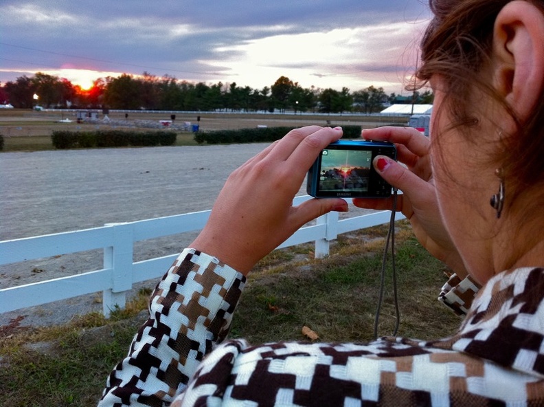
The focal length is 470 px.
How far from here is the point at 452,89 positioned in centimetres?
70

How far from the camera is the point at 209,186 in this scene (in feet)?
47.6

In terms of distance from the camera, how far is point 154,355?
90 centimetres

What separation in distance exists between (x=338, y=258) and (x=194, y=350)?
547 cm

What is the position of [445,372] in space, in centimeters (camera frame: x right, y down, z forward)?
(20, 19, 54)

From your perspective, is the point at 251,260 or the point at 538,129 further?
the point at 251,260

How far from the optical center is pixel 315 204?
4.52 feet

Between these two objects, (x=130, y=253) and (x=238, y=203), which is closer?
(x=238, y=203)

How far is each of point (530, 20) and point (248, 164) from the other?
2.08 feet

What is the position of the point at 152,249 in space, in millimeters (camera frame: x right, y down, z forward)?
(-1845, 714, 7293)

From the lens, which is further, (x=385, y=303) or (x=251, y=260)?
(x=385, y=303)

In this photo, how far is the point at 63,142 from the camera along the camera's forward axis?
28.7 m

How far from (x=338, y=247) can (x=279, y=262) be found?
1188mm

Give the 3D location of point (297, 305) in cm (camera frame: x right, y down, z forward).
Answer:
(26, 103, 478)

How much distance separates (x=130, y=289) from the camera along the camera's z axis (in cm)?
505

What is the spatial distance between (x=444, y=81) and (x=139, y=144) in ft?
109

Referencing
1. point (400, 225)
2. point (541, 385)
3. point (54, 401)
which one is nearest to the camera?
point (541, 385)

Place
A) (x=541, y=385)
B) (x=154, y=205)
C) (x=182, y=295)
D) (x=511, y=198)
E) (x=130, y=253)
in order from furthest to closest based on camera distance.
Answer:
(x=154, y=205) → (x=130, y=253) → (x=182, y=295) → (x=511, y=198) → (x=541, y=385)

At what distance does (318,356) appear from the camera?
59 centimetres

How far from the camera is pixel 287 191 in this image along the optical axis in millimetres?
1032

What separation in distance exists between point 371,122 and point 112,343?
156 ft

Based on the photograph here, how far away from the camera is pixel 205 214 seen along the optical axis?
5.12 metres

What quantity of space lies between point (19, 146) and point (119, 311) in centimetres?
2765
